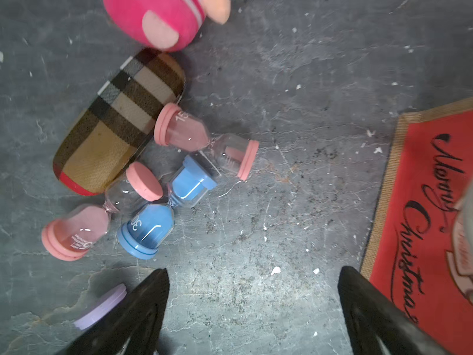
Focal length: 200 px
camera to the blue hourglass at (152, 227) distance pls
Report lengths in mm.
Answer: Estimated at 201 mm.
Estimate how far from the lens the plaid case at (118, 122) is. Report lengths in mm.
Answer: Somewhere near 194 mm.
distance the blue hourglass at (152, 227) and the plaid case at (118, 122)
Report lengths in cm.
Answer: roughly 10.3 cm
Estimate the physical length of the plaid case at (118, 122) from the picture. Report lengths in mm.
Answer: Best guess, 160 mm.
